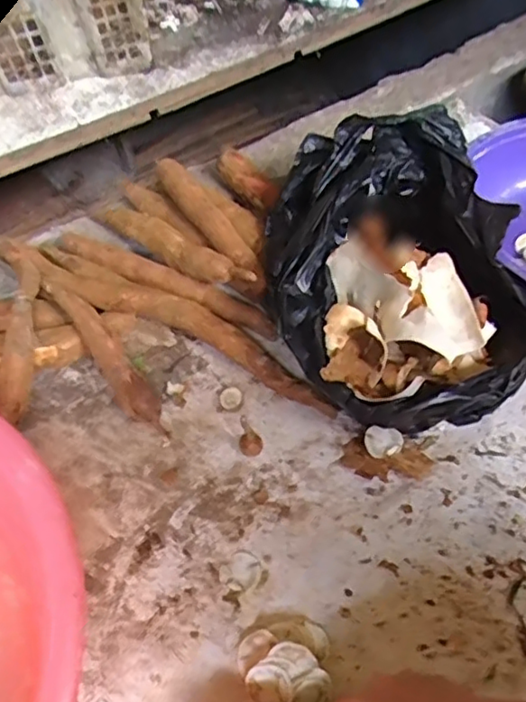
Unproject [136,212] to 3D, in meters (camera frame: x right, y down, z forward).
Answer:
(-0.132, -0.145, 0.667)

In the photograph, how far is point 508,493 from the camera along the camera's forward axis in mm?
478

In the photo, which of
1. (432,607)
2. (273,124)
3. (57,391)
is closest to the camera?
(432,607)

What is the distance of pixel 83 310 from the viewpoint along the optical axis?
22.63 inches

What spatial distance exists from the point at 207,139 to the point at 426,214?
1160 millimetres

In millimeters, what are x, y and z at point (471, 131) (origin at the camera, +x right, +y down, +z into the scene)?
(247, -260, 749)

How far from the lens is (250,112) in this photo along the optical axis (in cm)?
166.4

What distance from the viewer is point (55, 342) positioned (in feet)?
1.906

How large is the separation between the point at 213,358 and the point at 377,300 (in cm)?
16.2

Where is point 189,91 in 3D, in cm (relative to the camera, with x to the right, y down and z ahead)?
(-9.1, -32.1, 79.2)

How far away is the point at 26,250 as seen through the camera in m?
0.636

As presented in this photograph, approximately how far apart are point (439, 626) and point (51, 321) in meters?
0.429

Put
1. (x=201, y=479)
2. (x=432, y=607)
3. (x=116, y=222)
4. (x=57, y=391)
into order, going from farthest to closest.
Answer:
(x=116, y=222)
(x=57, y=391)
(x=201, y=479)
(x=432, y=607)

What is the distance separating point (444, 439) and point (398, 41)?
3.469ft

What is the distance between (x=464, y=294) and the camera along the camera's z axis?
532 millimetres

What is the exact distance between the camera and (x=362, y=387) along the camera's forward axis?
50.4 cm

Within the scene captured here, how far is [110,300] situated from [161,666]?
0.313 m

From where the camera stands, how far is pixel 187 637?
0.443m

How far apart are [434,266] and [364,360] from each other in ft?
0.359

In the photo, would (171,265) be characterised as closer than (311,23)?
Yes

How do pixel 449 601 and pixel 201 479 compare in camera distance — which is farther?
pixel 201 479

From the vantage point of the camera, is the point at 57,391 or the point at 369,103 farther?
the point at 369,103

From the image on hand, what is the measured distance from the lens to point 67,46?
774 mm
